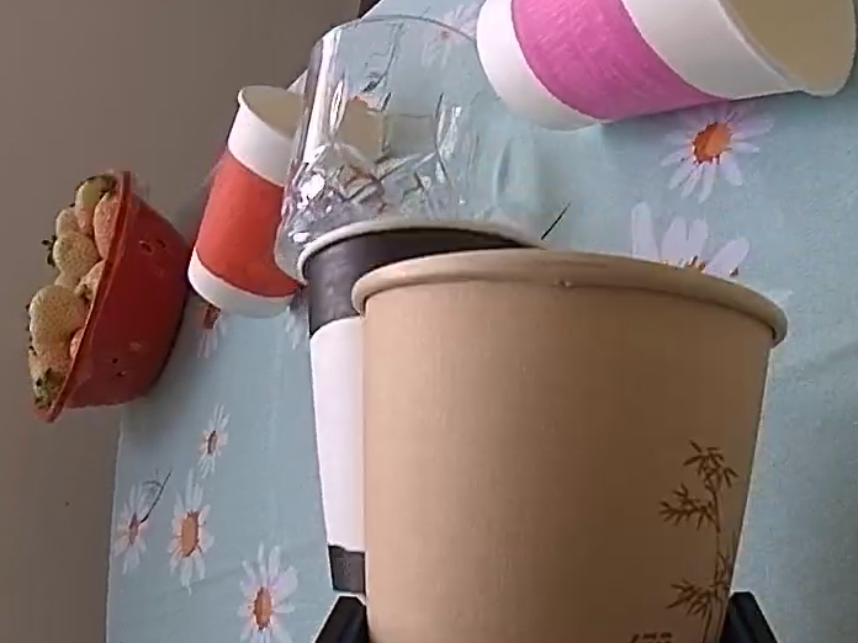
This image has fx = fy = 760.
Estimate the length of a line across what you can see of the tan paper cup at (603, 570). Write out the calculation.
Actual span: about 5.1 cm
Edges: (367, 570), (731, 570)
Span in the image = 731 - 367 = 364 px
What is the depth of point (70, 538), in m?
0.686
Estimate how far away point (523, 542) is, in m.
0.090
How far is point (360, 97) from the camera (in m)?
0.221
